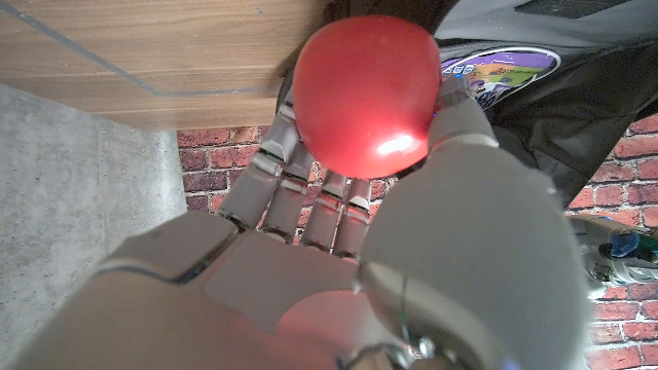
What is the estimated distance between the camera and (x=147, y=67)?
0.379 m

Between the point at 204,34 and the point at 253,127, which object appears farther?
the point at 253,127

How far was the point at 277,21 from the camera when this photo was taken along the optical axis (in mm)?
296

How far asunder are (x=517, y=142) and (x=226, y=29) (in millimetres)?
445

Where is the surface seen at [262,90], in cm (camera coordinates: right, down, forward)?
(-15.0, -20.1, 48.7)

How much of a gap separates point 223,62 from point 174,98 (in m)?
0.203

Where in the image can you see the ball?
(362, 94)

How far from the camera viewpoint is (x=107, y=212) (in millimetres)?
584

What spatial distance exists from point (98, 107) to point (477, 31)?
0.739 meters

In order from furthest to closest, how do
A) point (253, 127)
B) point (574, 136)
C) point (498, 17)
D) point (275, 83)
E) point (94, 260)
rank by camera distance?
point (253, 127) > point (94, 260) > point (275, 83) > point (574, 136) > point (498, 17)

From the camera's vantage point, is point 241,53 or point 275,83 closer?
point 241,53

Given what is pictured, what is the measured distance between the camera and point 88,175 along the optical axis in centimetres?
54.2

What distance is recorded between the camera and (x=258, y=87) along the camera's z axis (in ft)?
1.562

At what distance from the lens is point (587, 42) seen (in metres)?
0.250

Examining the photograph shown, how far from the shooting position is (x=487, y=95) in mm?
341

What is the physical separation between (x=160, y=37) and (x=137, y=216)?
22.12 inches

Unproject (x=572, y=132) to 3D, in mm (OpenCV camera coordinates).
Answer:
(320, -75, 306)

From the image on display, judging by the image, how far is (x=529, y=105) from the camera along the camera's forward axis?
354 millimetres
